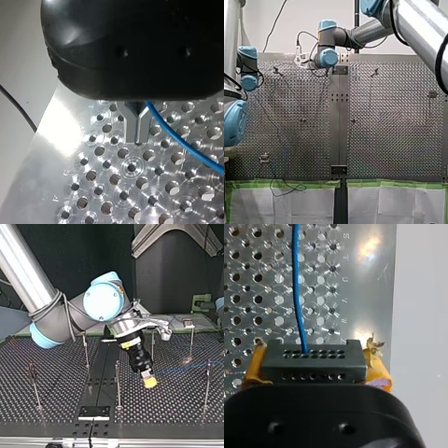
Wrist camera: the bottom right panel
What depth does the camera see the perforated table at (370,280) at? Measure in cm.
Its depth is about 27.5 cm.
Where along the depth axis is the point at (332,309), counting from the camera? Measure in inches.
That's 10.6 in.
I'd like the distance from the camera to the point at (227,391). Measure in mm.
Around 258 mm.
